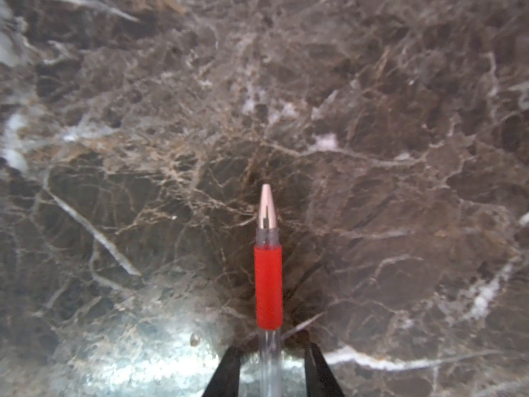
(1) Tell me the end-effector-frame translation to the uncapped red pen seen at (x=268, y=282).
Solution: Right 0.0 cm, then up 2.5 cm, then forward 0.4 cm.
